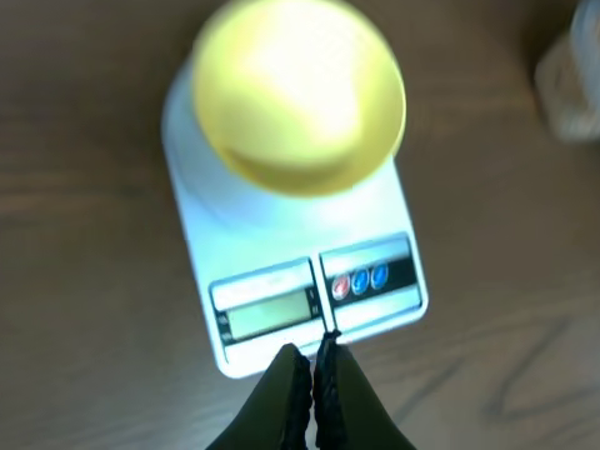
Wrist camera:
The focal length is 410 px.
deeper of the white scale at pixel (286, 306) and the spot at (476, 98):
The spot at (476, 98)
depth to the pale yellow bowl at pixel (296, 96):
10.3 inches
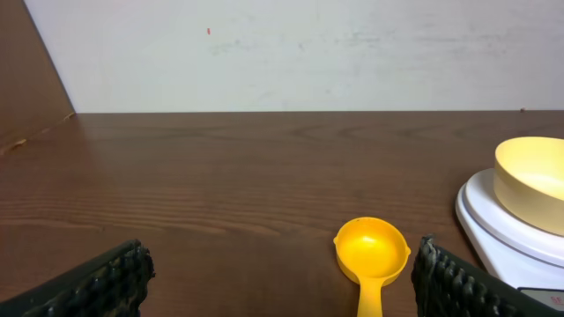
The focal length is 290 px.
depth to the spot at (257, 287):
10.4 inches
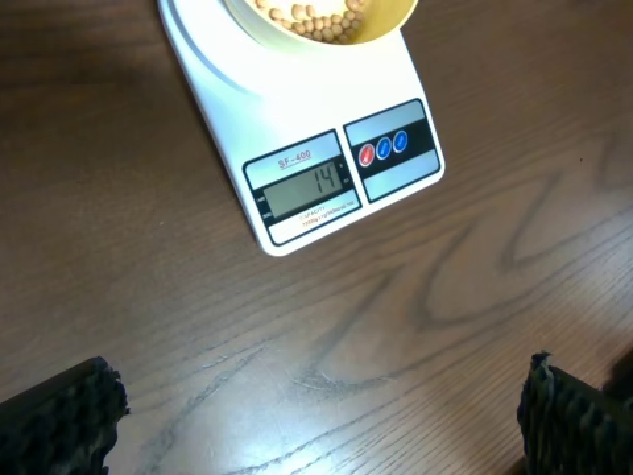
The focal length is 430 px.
depth to the spot at (587, 367):
15.1 inches
